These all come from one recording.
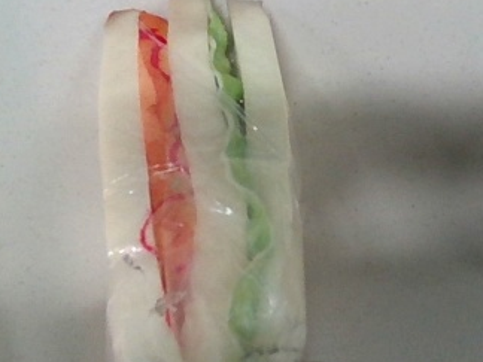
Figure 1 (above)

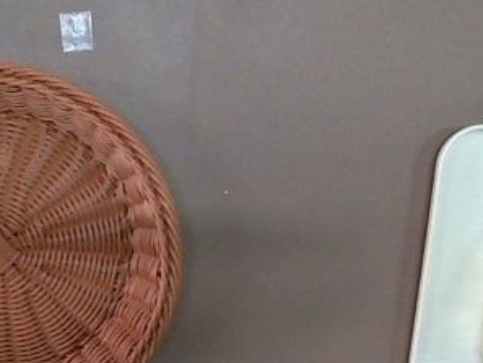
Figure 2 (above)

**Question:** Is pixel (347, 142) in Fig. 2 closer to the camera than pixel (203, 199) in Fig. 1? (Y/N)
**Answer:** N

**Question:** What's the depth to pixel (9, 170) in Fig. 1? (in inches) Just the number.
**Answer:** 7.7

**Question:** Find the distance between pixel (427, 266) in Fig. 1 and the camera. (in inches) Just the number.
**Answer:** 7.6

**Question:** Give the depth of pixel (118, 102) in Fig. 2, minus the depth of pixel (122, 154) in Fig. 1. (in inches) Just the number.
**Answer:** 15.0

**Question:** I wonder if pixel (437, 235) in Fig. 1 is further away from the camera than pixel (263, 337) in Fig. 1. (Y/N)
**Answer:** Y

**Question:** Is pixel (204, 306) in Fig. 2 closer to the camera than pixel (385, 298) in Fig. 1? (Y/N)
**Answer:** N

